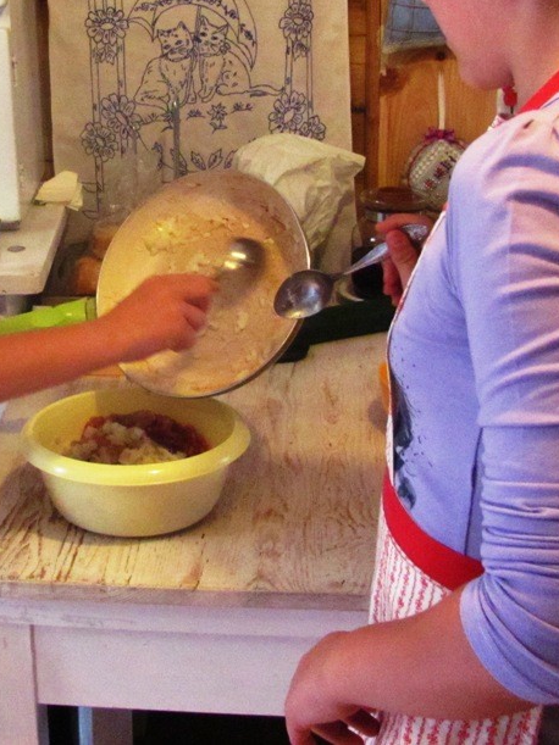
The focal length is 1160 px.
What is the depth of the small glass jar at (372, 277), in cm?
163.4
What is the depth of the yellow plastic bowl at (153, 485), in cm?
96.7
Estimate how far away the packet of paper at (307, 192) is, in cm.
163.9
